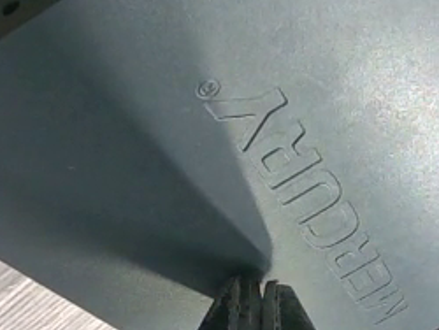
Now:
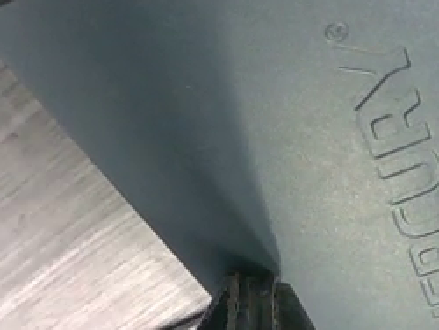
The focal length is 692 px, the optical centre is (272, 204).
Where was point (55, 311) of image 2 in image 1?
out of view
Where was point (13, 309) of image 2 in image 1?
out of view
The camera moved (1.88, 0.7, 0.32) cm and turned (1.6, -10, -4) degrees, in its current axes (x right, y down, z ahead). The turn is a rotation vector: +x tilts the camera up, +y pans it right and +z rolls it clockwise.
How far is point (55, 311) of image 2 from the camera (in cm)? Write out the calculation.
In image 1: out of view, so can't triangulate
Depth by eye ≈ 17.4 cm
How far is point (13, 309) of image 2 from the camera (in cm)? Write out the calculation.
In image 1: out of view, so can't triangulate
Depth by eye ≈ 16.9 cm
